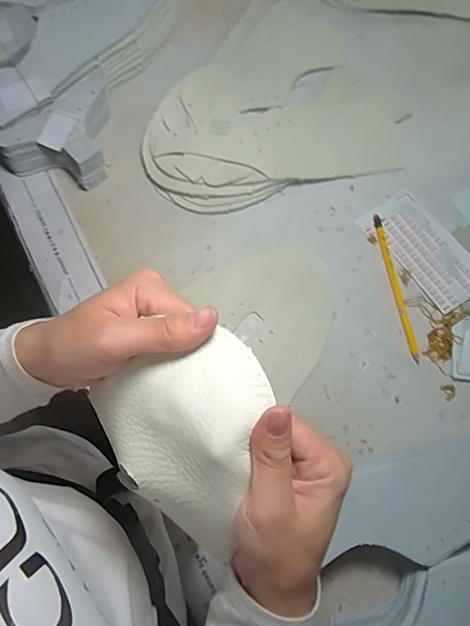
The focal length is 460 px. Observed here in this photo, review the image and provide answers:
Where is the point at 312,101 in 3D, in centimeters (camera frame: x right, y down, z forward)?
(9.3, -25.5, 59.6)

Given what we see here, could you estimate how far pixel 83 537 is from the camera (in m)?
0.29

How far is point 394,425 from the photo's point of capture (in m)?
0.51

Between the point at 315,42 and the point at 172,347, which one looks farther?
the point at 315,42

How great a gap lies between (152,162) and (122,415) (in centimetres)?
38.7

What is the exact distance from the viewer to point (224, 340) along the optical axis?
0.753ft

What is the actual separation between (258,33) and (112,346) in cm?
55.1

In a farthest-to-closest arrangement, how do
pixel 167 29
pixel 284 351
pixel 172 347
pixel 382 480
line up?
1. pixel 167 29
2. pixel 284 351
3. pixel 382 480
4. pixel 172 347

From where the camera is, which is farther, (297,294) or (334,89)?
(334,89)

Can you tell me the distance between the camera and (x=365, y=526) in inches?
16.33

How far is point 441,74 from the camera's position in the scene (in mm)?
627

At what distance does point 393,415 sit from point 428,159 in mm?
317

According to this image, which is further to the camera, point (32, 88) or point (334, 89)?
point (334, 89)

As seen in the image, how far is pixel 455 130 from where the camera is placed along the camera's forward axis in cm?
61.0

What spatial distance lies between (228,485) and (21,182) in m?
0.48

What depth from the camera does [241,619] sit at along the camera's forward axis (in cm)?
24.2

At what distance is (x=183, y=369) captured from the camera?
229mm

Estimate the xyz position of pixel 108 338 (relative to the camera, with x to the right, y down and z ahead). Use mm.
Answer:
(-61, 13, 219)

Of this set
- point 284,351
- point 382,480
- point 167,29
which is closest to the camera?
point 382,480

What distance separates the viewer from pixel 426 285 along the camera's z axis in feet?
1.80

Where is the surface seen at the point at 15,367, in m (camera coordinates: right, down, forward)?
(-0.126, 0.032, 0.256)

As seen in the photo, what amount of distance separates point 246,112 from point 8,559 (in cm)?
51.5

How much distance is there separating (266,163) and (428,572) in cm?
45.2
